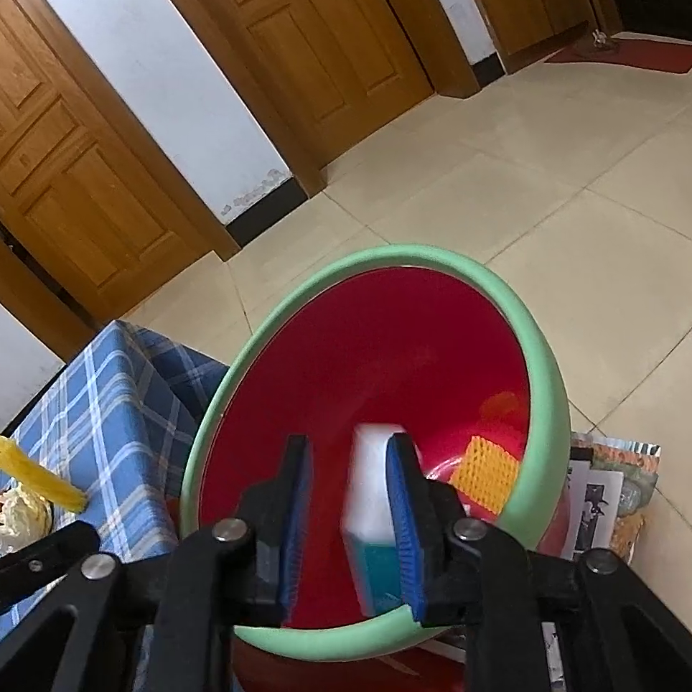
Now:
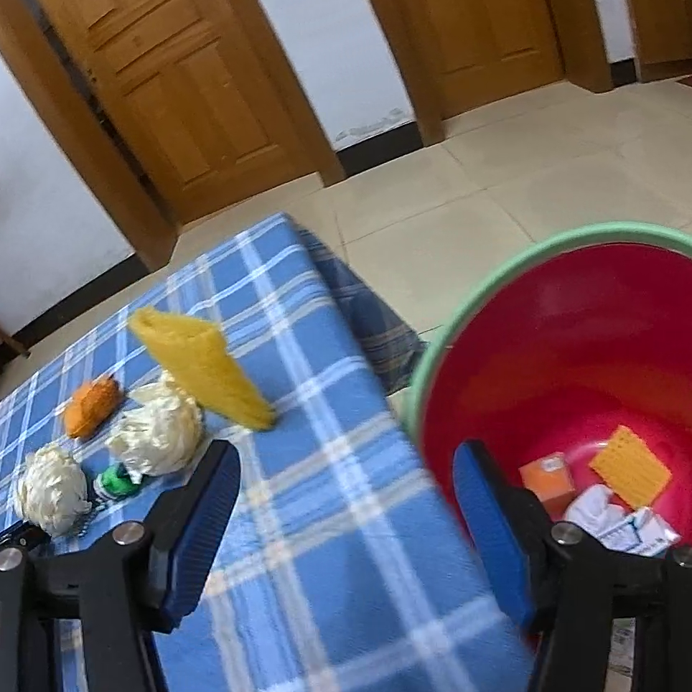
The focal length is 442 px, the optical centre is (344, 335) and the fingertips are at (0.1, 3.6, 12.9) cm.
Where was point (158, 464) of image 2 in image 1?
[19, 547]
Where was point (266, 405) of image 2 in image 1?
[79, 492]
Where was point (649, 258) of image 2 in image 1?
[394, 280]
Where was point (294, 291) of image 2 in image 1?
[107, 394]
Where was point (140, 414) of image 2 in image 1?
[2, 513]
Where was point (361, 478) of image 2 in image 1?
[124, 540]
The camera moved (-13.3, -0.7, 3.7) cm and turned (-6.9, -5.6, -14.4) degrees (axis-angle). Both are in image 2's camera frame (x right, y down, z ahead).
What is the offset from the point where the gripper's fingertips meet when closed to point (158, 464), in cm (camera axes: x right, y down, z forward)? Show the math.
Match in image 1: (19, 547)
Lens distortion: too large to triangulate
Estimated depth: about 22.3 cm
Right of the camera: about -10.4 cm
Down from the camera: about 7.2 cm
Offset = (right, down, depth) - fingertips = (-10.4, 7.2, 22.3) - (0.1, 3.6, 12.9) = (-10.5, 3.6, 9.4) cm
Would closing now pinch that exact spot? no
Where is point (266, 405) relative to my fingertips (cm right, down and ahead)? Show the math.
Match in image 1: (79, 492)
Lens distortion: too large to triangulate
Estimated depth: about 23.3 cm
Right of the camera = (x - centre x) * depth / focal length = (266 - 344) * 23.3 / 442 = -4.1 cm
Down from the camera = (y - centre y) * depth / focal length = (405 - 335) * 23.3 / 442 = 3.7 cm
Offset = (right, down, depth) - fingertips = (-4.1, 3.7, 23.3) - (0.1, 3.6, 12.9) = (-4.2, 0.1, 10.4) cm
Would closing now pinch that exact spot? no
